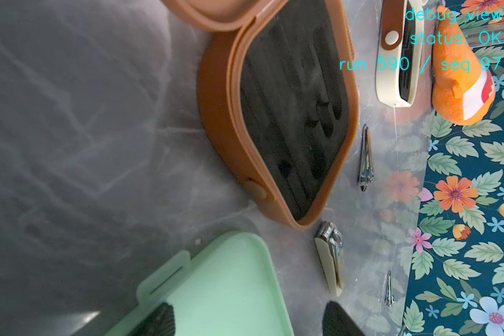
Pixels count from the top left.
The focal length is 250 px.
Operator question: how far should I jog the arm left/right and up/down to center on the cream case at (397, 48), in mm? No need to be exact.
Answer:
141 mm to the right / 83 mm up.
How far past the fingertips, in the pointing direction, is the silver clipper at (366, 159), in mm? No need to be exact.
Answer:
171 mm.
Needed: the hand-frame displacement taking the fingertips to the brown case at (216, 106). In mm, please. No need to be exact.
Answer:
14 mm to the left / 68 mm up / 31 mm forward.
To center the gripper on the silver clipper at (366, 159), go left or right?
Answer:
Right.
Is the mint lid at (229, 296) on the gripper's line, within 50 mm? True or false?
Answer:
True.
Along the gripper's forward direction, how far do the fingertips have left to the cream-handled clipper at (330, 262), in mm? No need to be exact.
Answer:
89 mm.
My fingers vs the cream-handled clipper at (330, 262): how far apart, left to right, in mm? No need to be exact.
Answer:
64 mm to the right.
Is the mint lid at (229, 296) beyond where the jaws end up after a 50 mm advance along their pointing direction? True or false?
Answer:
False.
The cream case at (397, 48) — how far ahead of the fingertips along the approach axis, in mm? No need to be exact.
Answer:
203 mm.
